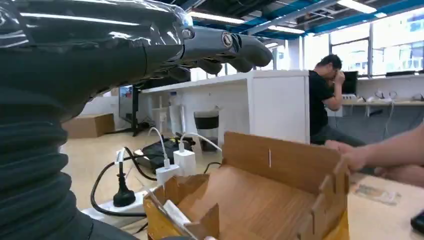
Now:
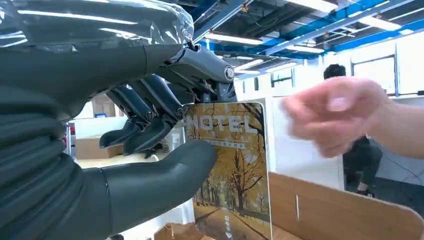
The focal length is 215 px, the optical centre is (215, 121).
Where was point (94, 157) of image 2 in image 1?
[82, 137]
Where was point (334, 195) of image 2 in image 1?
[295, 146]
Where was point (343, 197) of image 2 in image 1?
[300, 147]
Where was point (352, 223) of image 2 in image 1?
[305, 163]
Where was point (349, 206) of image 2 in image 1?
[304, 153]
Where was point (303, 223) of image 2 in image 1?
[275, 169]
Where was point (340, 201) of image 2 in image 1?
[298, 150]
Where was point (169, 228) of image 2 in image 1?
[175, 180]
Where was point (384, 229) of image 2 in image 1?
[323, 164]
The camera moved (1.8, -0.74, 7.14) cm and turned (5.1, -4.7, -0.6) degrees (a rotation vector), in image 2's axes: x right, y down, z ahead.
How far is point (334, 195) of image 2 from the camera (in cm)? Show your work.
In image 1: (295, 146)
Lens distortion: small
Without the rotation = (295, 146) rotated by (-5.1, 4.7, 0.6) degrees = (317, 168)
Disparity in y = 168 − 195 = -27 px
Pixels from centre = 168 − 121 = 47 px
Depth = (focal length × move down − pixels from centre × move ahead) ÷ disparity = (215 × (-0.74) − 47 × 7.14) ÷ (-27) = (-159.1 − 335.58) ÷ (-27) = -494.68 ÷ (-27) = 18.3 cm
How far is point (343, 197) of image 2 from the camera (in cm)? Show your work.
In image 1: (300, 147)
Lens distortion: small
Without the rotation = (300, 147) rotated by (-5.1, 4.7, 0.6) degrees = (322, 169)
Disparity in y = 169 − 197 = -28 px
Pixels from centre = 169 − 121 = 48 px
Depth = (focal length × move down − pixels from centre × move ahead) ÷ disparity = (215 × (-0.74) − 48 × 7.14) ÷ (-28) = (-159.1 − 342.72) ÷ (-28) = -501.82 ÷ (-28) = 17.9 cm
